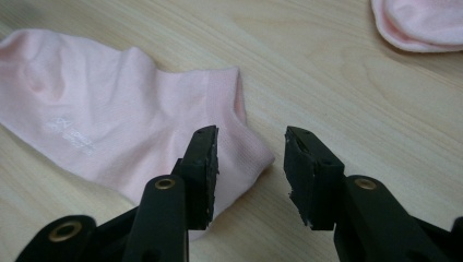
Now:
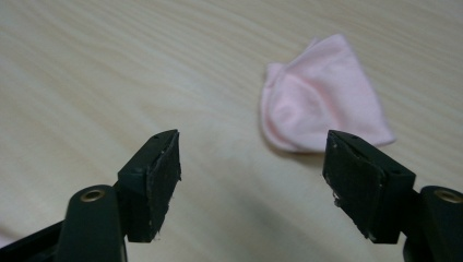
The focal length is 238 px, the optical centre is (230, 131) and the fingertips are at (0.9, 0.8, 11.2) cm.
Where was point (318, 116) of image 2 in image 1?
[454, 9]
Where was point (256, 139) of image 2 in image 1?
[369, 44]
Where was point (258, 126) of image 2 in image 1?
[372, 31]
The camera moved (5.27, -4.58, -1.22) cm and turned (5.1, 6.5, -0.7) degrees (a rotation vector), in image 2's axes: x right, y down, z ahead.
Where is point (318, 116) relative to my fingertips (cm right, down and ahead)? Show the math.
Same point in image 1: (454, 9)
Lens distortion: small
With the camera's turn undone = (454, 9) rotated by (-5.1, -6.5, 0.7) degrees = (402, 46)
Shift in x = 402 - 318 = 84 px
Pixels from centre = 402 - 230 = 172 px
Depth = (focal length · move right - pixels from centre · move ahead) / shift = (238 · 5.27 - 172 · (-1.22)) / 84 = (1254.26 - (-209.84)) / 84 = 1464.1 / 84 = 17.4 cm
Right of the camera = (x - centre x) · depth / focal length = (318 - 230) · 17.4 / 238 = 6.4 cm
Down from the camera = (y - centre y) · depth / focal length = (116 - 131) · 17.4 / 238 = -1.1 cm
From the fingertips = (right, down, depth) - fingertips = (6.4, -1.1, 17.4) - (0.9, 0.8, 11.2) = (5.5, -1.9, 6.2) cm
Is that point where the fingertips would close? no
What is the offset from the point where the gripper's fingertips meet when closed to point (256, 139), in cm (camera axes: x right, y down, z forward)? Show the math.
Same point in image 1: (369, 44)
Lens distortion: small
With the camera's turn undone = (369, 44) rotated by (-5.1, -6.5, 0.7) degrees = (333, 73)
Shift in x = 333 - 256 = 77 px
Pixels from centre = 333 - 230 = 103 px
Depth = (focal length · move right - pixels from centre · move ahead) / shift = (238 · 5.27 - 103 · (-1.22)) / 77 = (1254.26 - (-125.66)) / 77 = 1379.92 / 77 = 17.9 cm
Right of the camera = (x - centre x) · depth / focal length = (256 - 230) · 17.9 / 238 = 2.0 cm
Down from the camera = (y - centre y) · depth / focal length = (139 - 131) · 17.9 / 238 = 0.6 cm
From the fingertips = (right, down, depth) - fingertips = (2.0, 0.6, 17.9) - (0.9, 0.8, 11.2) = (1.1, -0.2, 6.7) cm
Is that point where the fingertips would close? no
